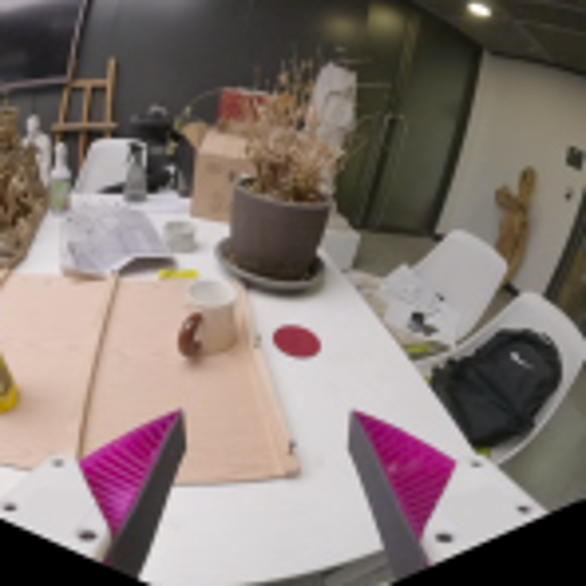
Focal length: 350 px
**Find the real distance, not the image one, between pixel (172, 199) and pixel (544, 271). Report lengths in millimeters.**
3477 millimeters.

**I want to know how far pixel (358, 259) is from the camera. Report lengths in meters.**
3.04 meters.

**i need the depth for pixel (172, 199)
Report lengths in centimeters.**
117 centimeters.

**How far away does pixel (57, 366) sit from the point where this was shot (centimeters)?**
44 centimeters.

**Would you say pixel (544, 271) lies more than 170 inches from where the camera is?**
No.

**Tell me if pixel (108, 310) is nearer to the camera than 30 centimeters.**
No.

